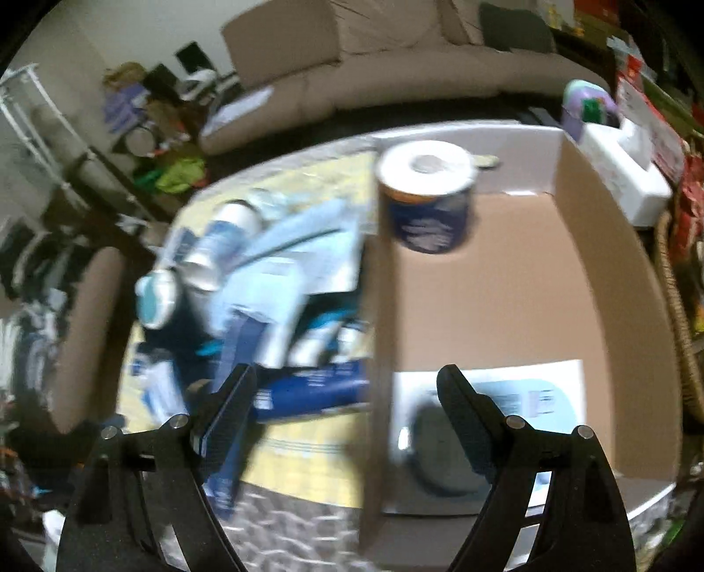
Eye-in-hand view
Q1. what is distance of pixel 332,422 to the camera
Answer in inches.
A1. 9.4 inches.

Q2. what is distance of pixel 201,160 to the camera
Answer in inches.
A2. 45.4 inches.

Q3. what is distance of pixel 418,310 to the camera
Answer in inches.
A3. 10.6 inches.

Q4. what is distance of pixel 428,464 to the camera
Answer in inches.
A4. 7.7 inches.

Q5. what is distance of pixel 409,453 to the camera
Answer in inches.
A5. 8.1 inches.

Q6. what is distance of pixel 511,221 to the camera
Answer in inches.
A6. 11.2 inches.

